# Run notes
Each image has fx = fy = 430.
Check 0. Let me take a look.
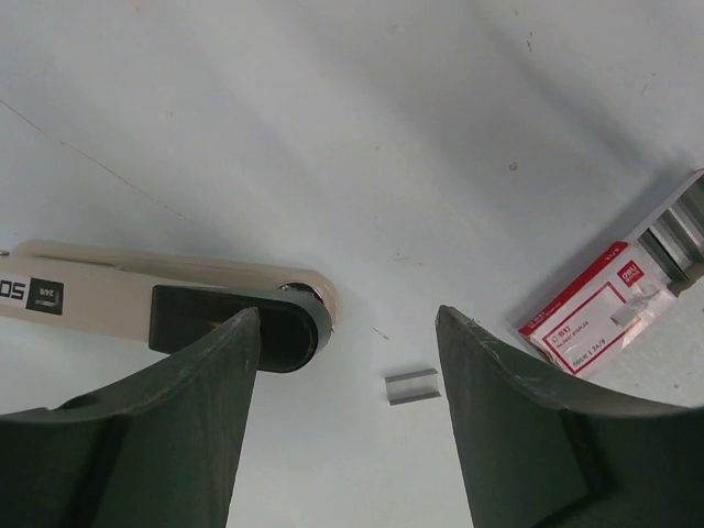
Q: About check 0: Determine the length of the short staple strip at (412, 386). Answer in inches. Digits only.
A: 1.0
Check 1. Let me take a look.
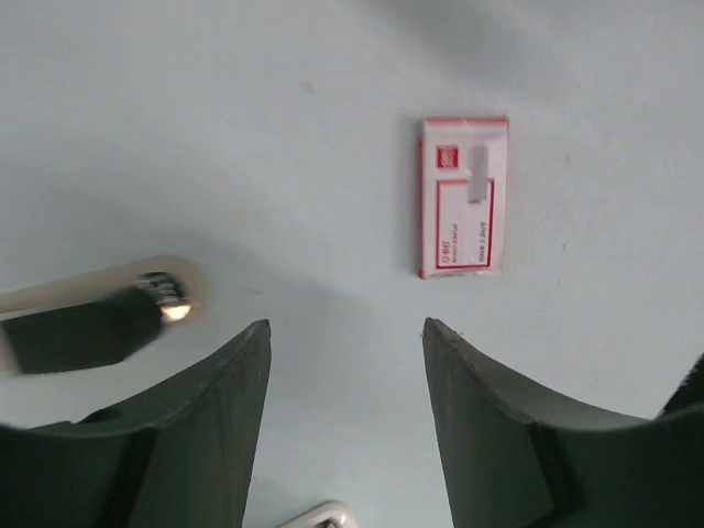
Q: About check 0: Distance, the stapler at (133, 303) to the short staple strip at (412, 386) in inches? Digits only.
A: 5.4
